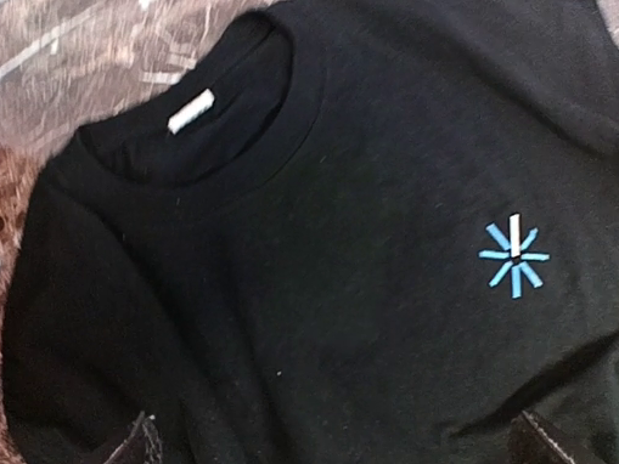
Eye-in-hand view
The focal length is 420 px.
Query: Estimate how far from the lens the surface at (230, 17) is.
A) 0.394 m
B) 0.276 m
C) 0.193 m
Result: B) 0.276 m
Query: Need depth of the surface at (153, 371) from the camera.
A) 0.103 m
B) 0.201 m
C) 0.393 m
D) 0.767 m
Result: B) 0.201 m
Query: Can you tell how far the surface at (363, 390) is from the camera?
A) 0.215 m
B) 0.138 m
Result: A) 0.215 m
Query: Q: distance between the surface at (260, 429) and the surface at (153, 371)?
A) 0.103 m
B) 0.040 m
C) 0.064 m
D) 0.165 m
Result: C) 0.064 m
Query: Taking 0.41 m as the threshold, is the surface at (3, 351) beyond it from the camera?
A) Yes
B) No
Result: B) No
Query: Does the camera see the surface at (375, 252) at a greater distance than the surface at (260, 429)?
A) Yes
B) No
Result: A) Yes
